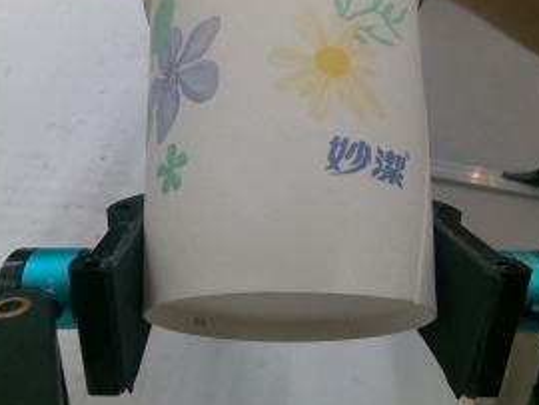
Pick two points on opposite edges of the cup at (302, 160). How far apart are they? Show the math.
Real size ≈ 4.6 cm
Edge pixels: (145, 162), (427, 160)
Size in pixels = √((427 − 145)² + (162 − 160)²) = 282 px
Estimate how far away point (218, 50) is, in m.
0.07
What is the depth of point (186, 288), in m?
0.06
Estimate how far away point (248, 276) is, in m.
0.06
